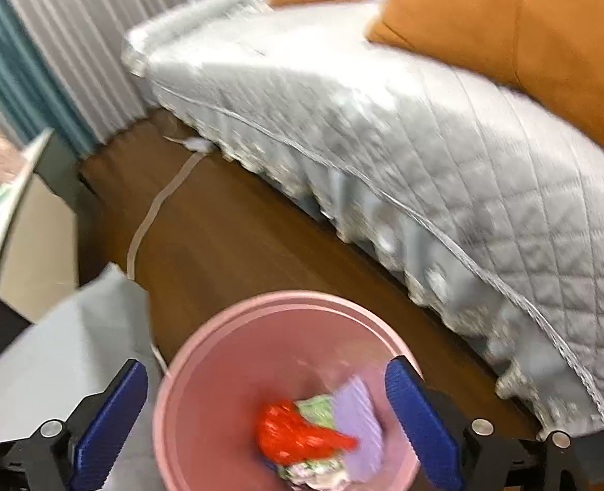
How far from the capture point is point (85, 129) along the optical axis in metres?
1.627

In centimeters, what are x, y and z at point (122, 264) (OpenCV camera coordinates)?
(-54.4, 4.9, 86.4)

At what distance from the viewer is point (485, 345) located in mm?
389

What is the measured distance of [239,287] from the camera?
703 mm

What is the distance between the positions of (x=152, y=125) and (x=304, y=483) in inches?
75.40

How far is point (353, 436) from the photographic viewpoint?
0.358 m

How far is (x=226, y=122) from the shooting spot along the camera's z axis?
0.720 metres

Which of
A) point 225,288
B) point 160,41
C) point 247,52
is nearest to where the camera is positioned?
point 247,52

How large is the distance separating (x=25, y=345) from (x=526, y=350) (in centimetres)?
65.2

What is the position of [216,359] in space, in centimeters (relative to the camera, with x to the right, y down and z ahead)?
(-9.2, 12.3, 32.2)

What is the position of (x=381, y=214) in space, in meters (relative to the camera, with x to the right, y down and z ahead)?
(0.107, -0.042, 0.421)

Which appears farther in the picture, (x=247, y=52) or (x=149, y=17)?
(x=149, y=17)

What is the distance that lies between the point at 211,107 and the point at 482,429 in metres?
0.844

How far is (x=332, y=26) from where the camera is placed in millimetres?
523

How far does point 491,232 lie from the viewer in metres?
0.253

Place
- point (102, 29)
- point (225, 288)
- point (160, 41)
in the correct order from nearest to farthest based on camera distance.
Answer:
point (225, 288), point (160, 41), point (102, 29)

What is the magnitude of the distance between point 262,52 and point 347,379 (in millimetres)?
547

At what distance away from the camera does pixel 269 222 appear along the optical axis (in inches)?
32.22

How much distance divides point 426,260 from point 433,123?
0.574ft

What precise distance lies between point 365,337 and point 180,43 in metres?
1.331

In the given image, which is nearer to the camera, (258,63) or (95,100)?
(258,63)

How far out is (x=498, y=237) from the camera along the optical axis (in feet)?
0.810
